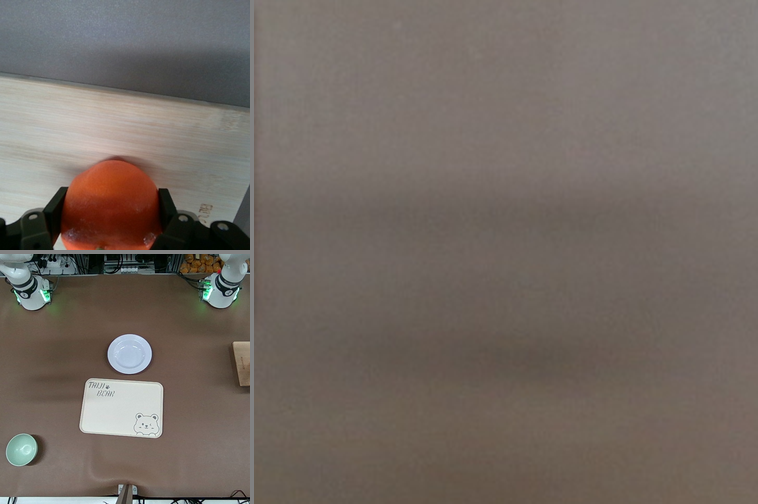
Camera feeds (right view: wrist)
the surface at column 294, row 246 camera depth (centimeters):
59.6
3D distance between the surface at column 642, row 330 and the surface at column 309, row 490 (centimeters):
29.1
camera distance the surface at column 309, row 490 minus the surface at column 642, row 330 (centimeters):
8.3
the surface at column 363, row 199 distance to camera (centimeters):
57.7
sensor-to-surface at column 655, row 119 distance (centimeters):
52.0
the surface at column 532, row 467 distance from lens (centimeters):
58.0
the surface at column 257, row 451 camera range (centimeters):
63.3
